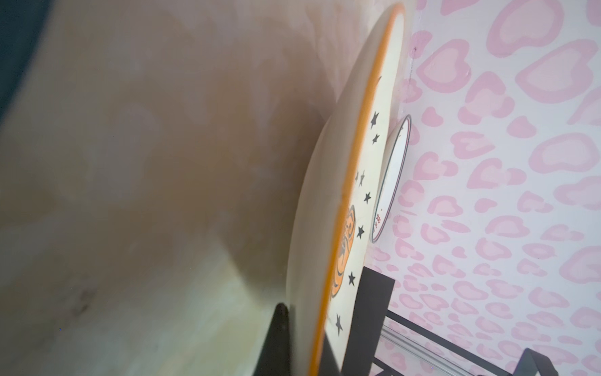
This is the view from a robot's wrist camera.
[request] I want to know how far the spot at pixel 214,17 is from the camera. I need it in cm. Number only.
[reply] 7.2
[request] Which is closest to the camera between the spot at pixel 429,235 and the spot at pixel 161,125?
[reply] spot at pixel 161,125
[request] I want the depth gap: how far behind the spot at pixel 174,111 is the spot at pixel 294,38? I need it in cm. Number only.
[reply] 4.1
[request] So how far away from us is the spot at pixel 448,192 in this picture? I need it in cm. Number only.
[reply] 48.4
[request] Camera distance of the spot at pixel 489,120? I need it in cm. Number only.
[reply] 37.9
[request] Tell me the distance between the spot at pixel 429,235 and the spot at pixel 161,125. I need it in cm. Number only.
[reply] 63.2
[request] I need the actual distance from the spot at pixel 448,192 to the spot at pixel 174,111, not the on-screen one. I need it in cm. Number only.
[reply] 54.2
